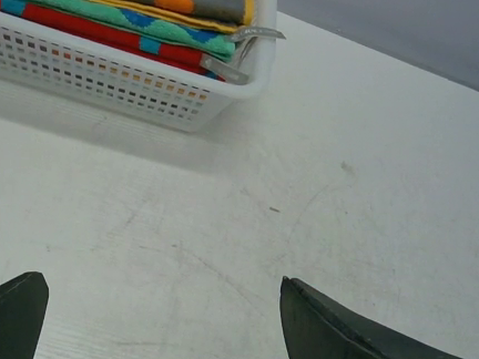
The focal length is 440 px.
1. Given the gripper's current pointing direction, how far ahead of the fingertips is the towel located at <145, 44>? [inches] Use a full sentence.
The forward distance from the fingertips along the tool axis to the towel located at <145, 44> is 12.5 inches.
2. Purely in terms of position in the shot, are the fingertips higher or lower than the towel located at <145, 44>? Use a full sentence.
In the shot, the fingertips appear lower than the towel located at <145, 44>.
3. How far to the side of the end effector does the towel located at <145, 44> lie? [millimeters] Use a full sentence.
The sideways correction needed to align the end effector with the towel located at <145, 44> is 29 millimeters to the left.
